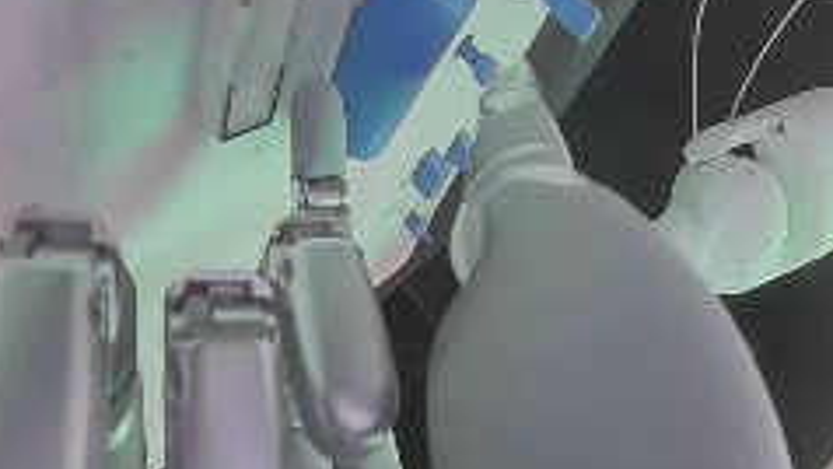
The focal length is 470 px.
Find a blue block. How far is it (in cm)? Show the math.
Pixel: (397, 36)
Endpoints: (352, 29), (436, 63)
Size in the image = sqrt((436 - 352)^2 + (63 - 29)^2) = 91 px
Actual size: about 2.5 cm
Distance from the camera = focal length * actual size / size in the image = 470 * 2.5 / 91 = 12.9 cm
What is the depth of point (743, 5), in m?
0.554
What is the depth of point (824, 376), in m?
0.773
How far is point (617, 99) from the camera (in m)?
0.697
